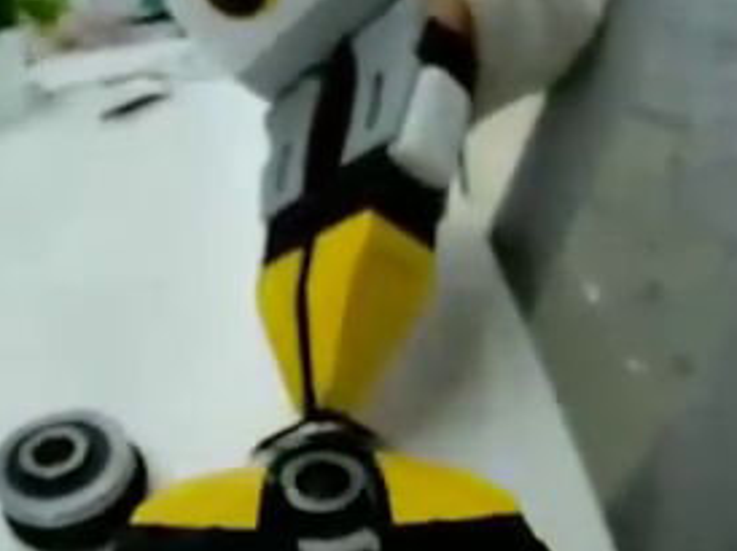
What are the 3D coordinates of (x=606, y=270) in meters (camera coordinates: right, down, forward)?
(0.098, 0.000, 0.222)

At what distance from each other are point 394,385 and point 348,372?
5.6cm

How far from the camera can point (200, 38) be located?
0.185 m

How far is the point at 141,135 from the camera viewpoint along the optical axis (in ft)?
1.672

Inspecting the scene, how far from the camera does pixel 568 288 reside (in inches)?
9.48

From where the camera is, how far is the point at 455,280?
249 millimetres

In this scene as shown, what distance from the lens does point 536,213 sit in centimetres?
27.5

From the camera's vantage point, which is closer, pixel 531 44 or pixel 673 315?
pixel 673 315

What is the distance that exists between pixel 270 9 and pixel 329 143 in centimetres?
5.0

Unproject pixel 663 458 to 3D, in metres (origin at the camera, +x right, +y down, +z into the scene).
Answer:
(0.094, 0.060, 0.160)

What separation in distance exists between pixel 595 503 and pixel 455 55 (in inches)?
5.48

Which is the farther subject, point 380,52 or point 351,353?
point 380,52

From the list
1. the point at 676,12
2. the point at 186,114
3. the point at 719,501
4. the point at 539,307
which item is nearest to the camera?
the point at 719,501

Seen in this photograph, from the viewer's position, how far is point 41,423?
140mm

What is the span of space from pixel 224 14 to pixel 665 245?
0.178 metres

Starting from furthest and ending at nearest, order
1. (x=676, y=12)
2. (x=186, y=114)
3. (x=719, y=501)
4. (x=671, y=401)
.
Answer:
(x=186, y=114), (x=676, y=12), (x=671, y=401), (x=719, y=501)

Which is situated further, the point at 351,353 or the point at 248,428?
the point at 248,428

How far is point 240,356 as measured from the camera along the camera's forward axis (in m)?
0.204

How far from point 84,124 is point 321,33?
50.0 cm

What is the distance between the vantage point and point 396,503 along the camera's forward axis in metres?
0.098

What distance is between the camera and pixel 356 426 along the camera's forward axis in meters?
0.153

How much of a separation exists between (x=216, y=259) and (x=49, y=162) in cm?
28.4

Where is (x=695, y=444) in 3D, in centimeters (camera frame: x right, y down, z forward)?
(10.0, 5.4, 15.0)
